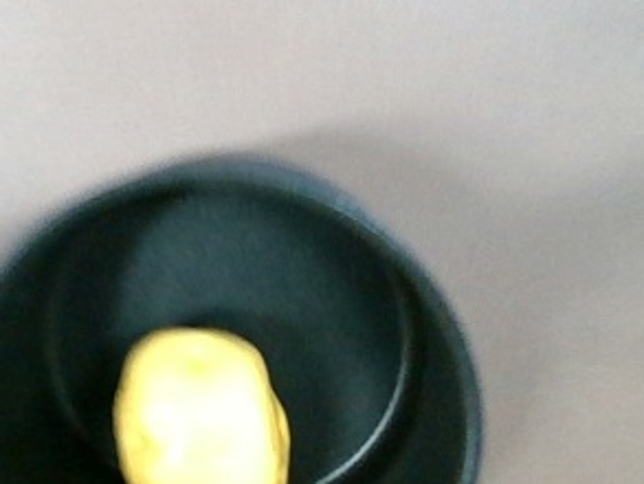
is the camera less than 20 cm away from the spot at pixel (71, 262)
Answer yes or no.
No.

The potato @ (203, 443) — depth? No need to be exact.
About 30 cm.

Check whether the distance from the camera to the spot at pixel (91, 152) is below 15 cm. Answer yes or no.
No.

How far from the spot at pixel (62, 100) is the potato @ (203, 443)? No need to be exact.
About 14 cm.

How far away does the spot at pixel (449, 454) sit from the point where this was shot? No need to be exact.
About 29 cm.

What distance is the spot at pixel (62, 100) from the camera at? No need to be exact.
About 32 cm.

